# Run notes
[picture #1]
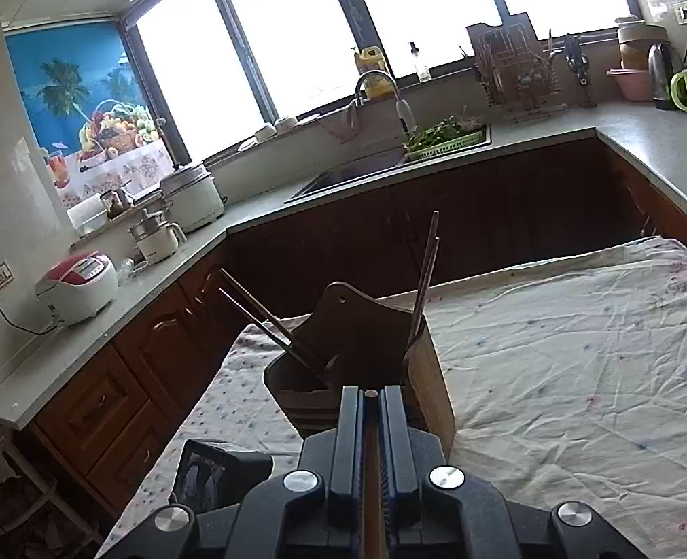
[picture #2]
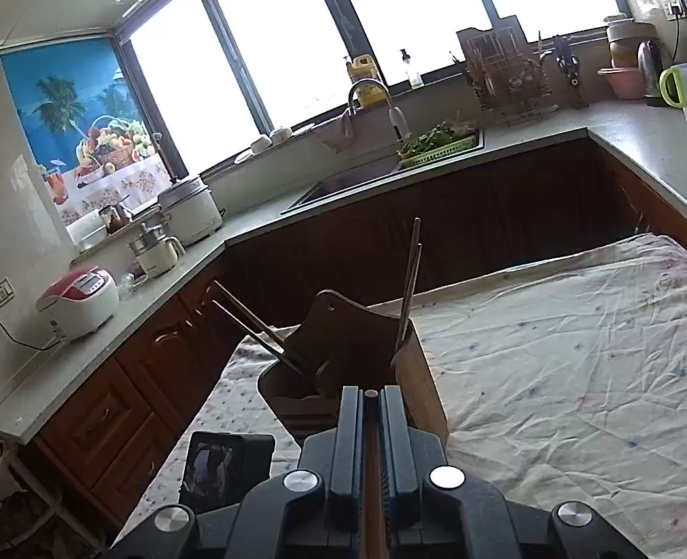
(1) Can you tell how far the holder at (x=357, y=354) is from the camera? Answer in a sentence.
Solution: The holder at (x=357, y=354) has a depth from the camera of 1.3 ft.
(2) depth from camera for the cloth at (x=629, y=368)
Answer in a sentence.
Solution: Along the camera's viewing axis, the cloth at (x=629, y=368) is 1.2 ft out.
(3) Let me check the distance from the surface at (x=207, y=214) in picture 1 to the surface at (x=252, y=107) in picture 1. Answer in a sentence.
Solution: The distance separating the surface at (x=207, y=214) in picture 1 and the surface at (x=252, y=107) in picture 1 is roughly 2.3 ft.
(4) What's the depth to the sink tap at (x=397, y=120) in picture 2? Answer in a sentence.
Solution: From the lens, the sink tap at (x=397, y=120) in picture 2 is about 5.4 ft away.
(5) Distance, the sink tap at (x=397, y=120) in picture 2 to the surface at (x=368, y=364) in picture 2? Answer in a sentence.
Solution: distance from the sink tap at (x=397, y=120) in picture 2 to the surface at (x=368, y=364) in picture 2 is roughly 4.8 ft
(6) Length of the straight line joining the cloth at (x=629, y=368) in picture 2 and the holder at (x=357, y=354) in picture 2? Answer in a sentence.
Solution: In the real scene, the cloth at (x=629, y=368) in picture 2 and the holder at (x=357, y=354) in picture 2 are separated by 0.9 ft, point to point.
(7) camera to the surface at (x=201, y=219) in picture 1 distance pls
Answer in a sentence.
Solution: The estimated depth of the surface at (x=201, y=219) in picture 1 from the camera is 6.4 ft.
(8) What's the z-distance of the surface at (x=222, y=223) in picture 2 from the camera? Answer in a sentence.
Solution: The depth of the surface at (x=222, y=223) in picture 2 is 6.9 ft.
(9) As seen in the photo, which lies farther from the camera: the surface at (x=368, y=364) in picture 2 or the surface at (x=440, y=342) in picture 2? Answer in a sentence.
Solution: Between the surface at (x=440, y=342) in picture 2 and the surface at (x=368, y=364) in picture 2, the one that lies farther from the camera is the surface at (x=440, y=342) in picture 2.
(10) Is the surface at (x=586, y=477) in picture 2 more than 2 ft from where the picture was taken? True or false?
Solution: False
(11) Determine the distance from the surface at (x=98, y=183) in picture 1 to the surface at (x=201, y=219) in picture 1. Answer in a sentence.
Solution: The actual distance between the surface at (x=98, y=183) in picture 1 and the surface at (x=201, y=219) in picture 1 is close to 2.0 ft.
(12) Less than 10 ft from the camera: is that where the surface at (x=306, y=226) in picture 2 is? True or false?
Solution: True
